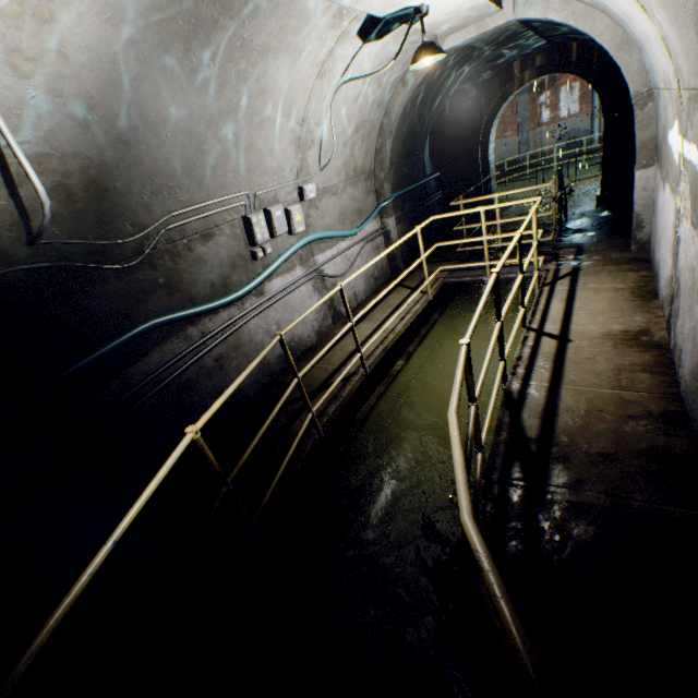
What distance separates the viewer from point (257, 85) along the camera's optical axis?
12.2 ft

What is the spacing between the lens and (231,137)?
3.92m

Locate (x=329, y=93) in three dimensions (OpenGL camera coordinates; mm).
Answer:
(-262, 3509, -4789)

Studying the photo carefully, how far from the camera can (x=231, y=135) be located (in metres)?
3.90

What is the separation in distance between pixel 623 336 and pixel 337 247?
4.48 meters

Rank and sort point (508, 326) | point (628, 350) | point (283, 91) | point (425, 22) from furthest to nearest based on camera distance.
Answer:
point (508, 326) > point (425, 22) > point (283, 91) > point (628, 350)

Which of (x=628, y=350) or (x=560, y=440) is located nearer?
(x=560, y=440)

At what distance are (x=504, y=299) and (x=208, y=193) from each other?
20.8 ft

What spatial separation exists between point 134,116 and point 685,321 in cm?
489

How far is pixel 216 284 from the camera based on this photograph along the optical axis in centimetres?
434

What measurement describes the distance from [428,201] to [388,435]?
7.20 meters

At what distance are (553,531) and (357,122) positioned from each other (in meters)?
6.29

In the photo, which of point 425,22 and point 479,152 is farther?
point 479,152

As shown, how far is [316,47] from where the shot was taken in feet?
12.8

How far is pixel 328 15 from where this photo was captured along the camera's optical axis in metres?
3.55

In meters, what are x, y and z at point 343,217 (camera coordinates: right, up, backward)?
(-0.11, 2.44, -6.47)

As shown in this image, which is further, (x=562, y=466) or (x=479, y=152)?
(x=479, y=152)

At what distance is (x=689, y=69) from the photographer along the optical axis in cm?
237

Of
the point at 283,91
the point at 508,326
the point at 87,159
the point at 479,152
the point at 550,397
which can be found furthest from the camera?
the point at 479,152

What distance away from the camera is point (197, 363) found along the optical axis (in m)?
4.14

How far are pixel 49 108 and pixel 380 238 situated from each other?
19.9 ft

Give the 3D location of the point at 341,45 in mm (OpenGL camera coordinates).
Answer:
(-84, 3614, -4152)

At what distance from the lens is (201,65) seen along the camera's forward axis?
3.03m
